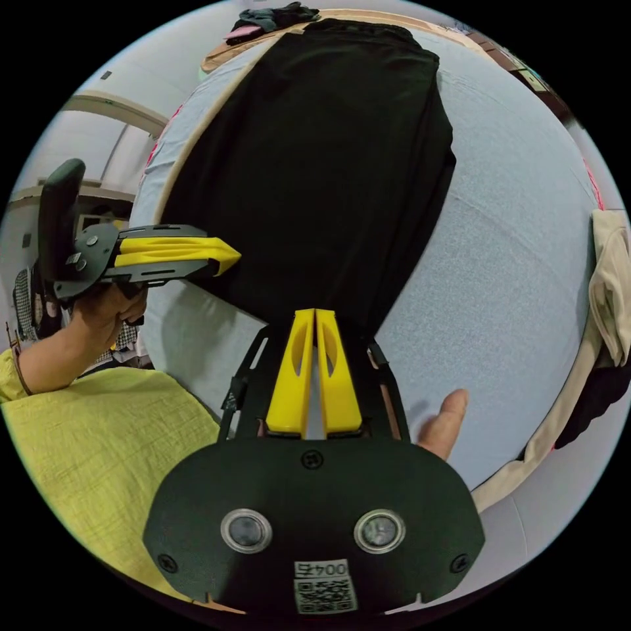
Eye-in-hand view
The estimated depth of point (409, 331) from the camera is 179 millimetres.
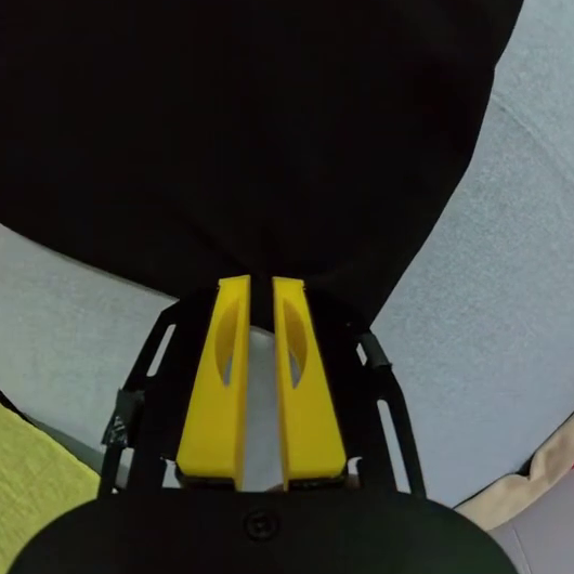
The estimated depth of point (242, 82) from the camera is 149 millimetres.
